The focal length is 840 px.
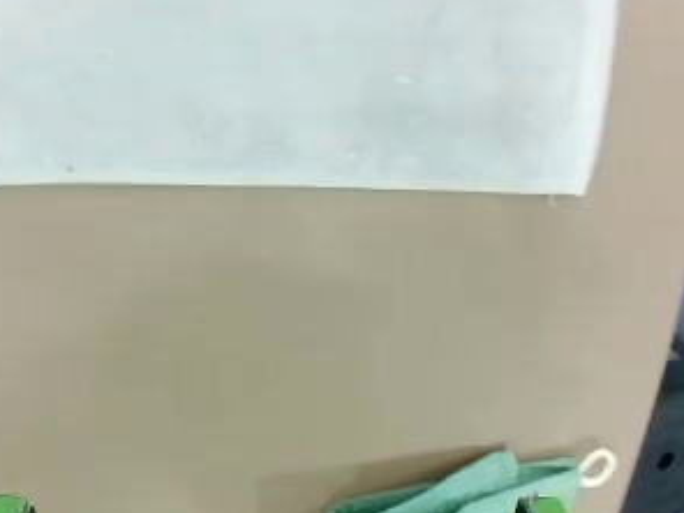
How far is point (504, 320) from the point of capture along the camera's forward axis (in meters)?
0.485

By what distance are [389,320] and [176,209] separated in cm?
13.5

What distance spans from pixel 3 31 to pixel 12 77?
0.022m

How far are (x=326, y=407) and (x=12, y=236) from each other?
198 millimetres

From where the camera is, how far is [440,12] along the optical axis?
1.337ft

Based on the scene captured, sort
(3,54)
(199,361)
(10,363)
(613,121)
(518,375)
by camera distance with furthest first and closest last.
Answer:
(518,375)
(613,121)
(199,361)
(10,363)
(3,54)

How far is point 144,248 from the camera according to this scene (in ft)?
1.308

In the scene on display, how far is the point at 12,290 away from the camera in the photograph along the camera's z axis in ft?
1.258

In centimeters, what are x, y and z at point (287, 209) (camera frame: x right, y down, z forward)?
(-2.7, -2.4, 41.7)

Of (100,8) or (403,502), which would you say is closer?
(100,8)

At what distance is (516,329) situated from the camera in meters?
0.491

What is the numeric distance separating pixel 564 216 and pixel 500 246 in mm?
45

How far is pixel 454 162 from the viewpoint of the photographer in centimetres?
43.8

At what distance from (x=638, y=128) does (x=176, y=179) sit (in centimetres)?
27.1

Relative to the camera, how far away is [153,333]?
1.364ft

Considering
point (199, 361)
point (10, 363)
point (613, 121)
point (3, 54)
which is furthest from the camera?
point (613, 121)

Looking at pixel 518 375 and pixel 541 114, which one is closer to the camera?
pixel 541 114

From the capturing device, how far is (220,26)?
375 mm

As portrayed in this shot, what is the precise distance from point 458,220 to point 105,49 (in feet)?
0.677

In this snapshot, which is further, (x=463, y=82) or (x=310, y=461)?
(x=310, y=461)

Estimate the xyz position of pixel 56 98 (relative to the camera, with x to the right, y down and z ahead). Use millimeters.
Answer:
(-129, -74, 361)

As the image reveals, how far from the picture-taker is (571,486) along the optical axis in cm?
53.5

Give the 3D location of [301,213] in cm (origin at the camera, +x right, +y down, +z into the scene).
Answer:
(-2.0, -2.2, 42.1)
